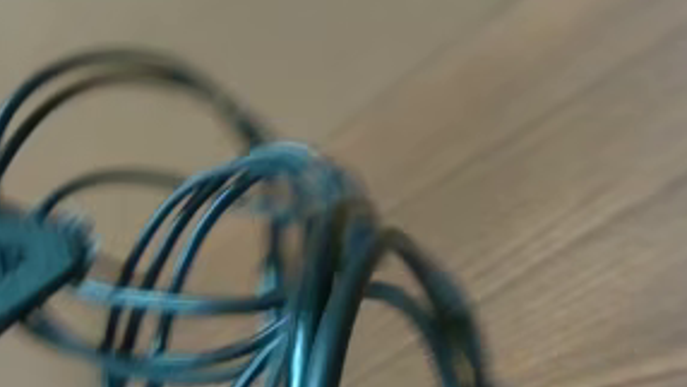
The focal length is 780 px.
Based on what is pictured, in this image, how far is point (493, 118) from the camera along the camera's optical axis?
24.28 inches

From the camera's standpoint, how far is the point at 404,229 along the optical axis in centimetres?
64.1

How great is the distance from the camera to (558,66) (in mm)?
583

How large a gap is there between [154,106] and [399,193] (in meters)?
0.341

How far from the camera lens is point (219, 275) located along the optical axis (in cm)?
91.0

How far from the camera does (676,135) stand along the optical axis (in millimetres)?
458

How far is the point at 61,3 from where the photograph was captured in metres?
0.781

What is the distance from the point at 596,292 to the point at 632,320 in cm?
3.3

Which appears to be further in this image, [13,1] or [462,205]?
[13,1]

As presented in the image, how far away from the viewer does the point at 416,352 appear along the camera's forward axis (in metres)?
0.553

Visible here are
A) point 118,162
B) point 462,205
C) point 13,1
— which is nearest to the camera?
point 462,205

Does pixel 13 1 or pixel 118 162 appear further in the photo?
pixel 118 162

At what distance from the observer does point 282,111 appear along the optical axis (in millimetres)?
845

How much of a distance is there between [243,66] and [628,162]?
443 millimetres

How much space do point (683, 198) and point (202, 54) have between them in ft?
1.700

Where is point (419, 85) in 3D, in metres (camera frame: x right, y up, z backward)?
(0.072, 0.104, -0.748)

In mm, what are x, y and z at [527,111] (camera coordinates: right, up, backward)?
(137, 62, -587)

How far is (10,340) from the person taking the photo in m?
1.057

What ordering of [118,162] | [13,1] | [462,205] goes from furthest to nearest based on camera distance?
[118,162], [13,1], [462,205]

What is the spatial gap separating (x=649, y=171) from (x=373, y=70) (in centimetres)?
37.2

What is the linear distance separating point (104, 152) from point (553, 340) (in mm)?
659

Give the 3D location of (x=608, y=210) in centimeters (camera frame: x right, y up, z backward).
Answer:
(15.8, -1.0, -47.2)
